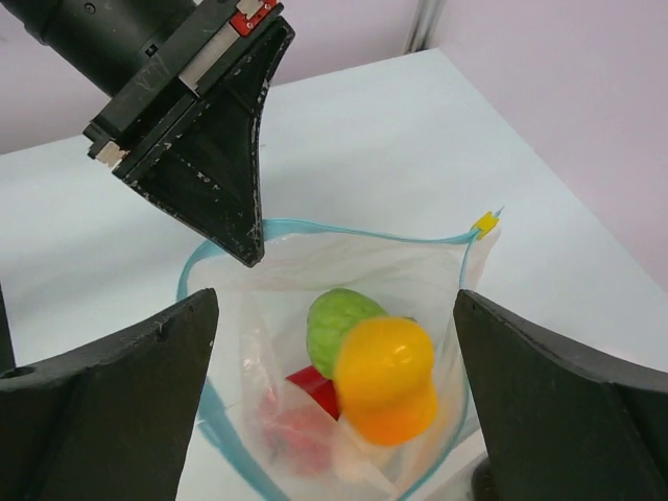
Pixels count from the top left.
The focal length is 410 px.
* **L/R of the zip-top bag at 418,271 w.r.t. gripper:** Right
